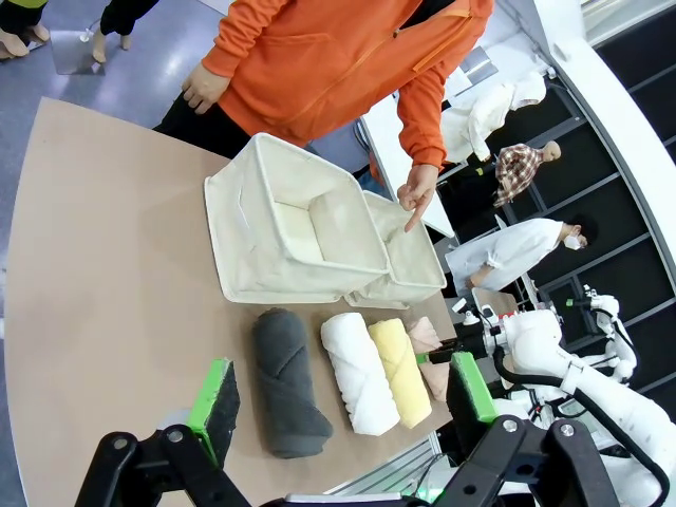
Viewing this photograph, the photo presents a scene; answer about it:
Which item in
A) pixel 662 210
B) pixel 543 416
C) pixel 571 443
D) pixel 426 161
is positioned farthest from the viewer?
pixel 662 210

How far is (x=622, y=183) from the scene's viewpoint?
345.8 cm

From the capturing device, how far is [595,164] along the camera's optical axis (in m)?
3.685

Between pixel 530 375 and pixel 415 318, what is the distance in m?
0.372

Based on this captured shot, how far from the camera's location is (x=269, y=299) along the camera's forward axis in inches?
23.24

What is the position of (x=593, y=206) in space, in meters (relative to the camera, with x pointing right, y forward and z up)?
(2.962, 3.716, 0.616)

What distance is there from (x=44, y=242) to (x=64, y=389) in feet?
0.555

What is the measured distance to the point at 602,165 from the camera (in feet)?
11.899

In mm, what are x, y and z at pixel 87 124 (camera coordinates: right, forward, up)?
(-366, 452, 198)

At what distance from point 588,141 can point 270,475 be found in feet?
15.804

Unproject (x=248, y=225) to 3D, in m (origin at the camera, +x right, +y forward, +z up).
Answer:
(-0.123, 0.522, 0.048)

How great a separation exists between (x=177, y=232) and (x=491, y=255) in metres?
2.010

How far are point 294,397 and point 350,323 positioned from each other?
198mm

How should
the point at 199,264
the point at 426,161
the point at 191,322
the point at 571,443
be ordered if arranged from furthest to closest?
the point at 426,161 > the point at 199,264 > the point at 191,322 > the point at 571,443

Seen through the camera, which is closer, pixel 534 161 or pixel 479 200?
pixel 534 161

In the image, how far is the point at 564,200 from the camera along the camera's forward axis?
3.958 metres

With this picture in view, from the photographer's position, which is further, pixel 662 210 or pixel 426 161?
pixel 662 210

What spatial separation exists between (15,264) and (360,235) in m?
0.584

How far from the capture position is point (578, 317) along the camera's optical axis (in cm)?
383.6

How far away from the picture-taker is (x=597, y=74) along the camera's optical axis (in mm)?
3390

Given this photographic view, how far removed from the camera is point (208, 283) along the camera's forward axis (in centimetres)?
52.7

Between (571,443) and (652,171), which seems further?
(652,171)

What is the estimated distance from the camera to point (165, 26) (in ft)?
7.057
